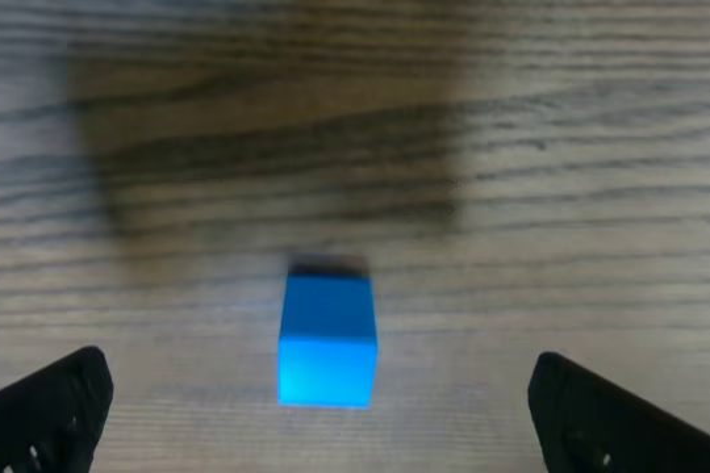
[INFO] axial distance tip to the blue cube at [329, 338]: 0.012 m.
